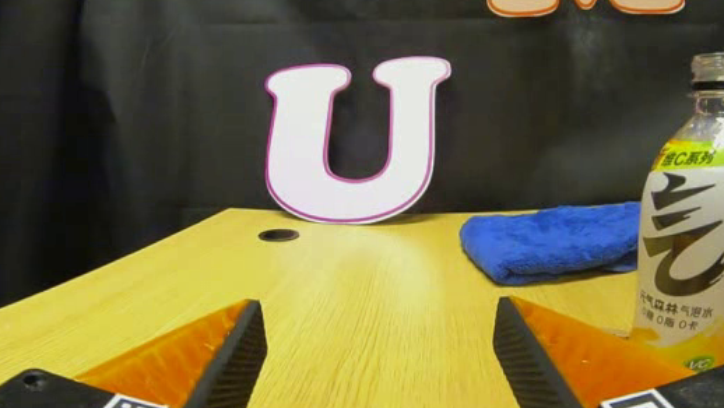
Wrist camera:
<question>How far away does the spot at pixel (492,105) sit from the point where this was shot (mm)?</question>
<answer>700 millimetres.</answer>
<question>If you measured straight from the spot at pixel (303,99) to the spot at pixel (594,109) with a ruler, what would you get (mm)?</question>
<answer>501 millimetres.</answer>
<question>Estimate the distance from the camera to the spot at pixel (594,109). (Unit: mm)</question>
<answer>673 millimetres.</answer>
